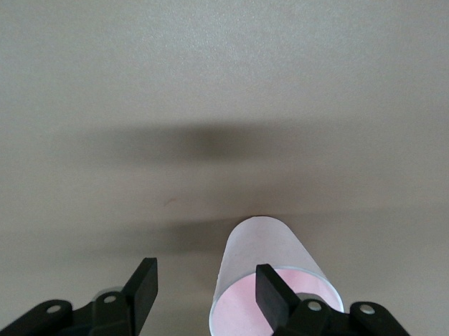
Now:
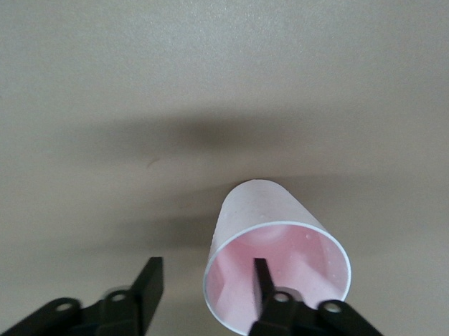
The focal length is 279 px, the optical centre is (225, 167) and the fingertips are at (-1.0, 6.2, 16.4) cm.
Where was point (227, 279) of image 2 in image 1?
[233, 317]
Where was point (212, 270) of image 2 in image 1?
[218, 308]
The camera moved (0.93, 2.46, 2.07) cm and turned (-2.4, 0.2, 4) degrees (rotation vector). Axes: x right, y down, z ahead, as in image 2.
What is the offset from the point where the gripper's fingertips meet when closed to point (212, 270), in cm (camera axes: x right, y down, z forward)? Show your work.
Match in image 1: (218, 308)
Lens distortion: small, but the shift is too small to rely on once the turn is undone
Depth ≈ 14.8 cm
Right of the camera = (x - centre x) × depth / focal length = (212 - 225) × 14.8 / 279 = -0.7 cm
Down from the camera = (y - centre y) × depth / focal length = (270 - 167) × 14.8 / 279 = 5.5 cm
From the fingertips = (right, down, depth) - fingertips = (-0.7, 5.5, 14.8) - (-1.0, 6.2, 16.4) = (0.3, -0.7, -1.6) cm
If I closed now, would that point be between the fingertips? yes
